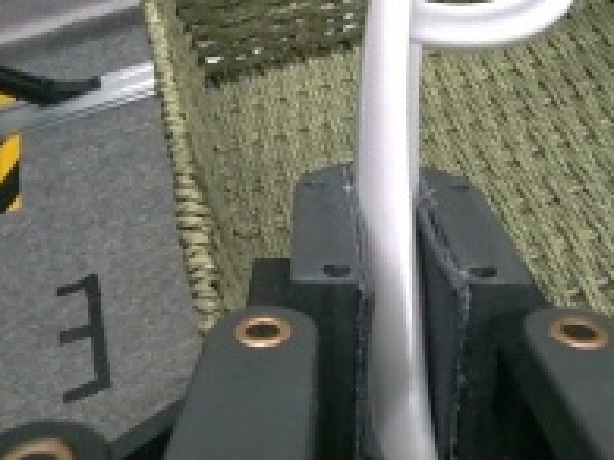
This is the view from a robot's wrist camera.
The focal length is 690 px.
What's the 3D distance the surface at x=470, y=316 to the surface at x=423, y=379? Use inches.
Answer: ~0.5 in
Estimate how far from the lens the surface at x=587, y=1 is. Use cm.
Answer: ~36.3 cm
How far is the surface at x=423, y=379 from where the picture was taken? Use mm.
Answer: ~88 mm
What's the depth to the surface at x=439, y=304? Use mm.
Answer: ~86 mm
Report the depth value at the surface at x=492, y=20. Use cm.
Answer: ~12.7 cm
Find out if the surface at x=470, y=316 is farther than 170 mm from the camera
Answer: no
